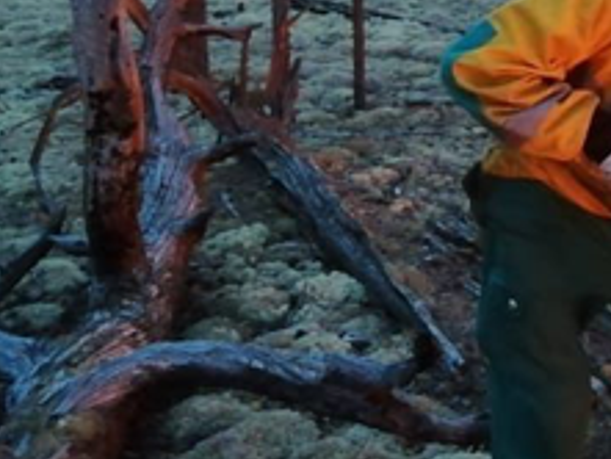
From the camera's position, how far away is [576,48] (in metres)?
2.66

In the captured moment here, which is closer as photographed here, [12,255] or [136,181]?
[136,181]

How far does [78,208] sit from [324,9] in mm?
4916

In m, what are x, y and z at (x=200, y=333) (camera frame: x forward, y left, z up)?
(5.57, 0.46, -0.47)

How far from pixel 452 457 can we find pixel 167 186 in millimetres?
2659

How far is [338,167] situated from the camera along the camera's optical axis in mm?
8038

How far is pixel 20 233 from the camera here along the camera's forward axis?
23.5 ft

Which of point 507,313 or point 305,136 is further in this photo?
point 305,136

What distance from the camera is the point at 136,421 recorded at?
4775mm

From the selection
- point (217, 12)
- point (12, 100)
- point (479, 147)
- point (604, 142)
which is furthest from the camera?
point (217, 12)

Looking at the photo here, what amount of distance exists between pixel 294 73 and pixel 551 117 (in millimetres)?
6242

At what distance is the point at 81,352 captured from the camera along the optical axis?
15.6ft

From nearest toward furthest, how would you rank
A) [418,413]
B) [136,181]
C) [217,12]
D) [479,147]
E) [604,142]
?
[604,142], [418,413], [136,181], [479,147], [217,12]

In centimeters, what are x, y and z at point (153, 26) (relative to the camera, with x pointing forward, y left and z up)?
(674, 80, 111)

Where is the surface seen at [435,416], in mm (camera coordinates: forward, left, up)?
(4215, -458, -661)

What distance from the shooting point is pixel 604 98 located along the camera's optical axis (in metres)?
2.81

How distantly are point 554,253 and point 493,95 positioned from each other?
19.1 inches

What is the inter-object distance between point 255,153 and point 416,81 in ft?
11.8

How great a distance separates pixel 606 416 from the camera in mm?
4404

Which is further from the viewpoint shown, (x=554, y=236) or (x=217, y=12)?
(x=217, y=12)

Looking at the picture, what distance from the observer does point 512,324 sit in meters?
2.96

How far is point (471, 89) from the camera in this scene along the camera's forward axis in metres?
2.70

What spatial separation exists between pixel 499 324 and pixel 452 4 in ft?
42.9
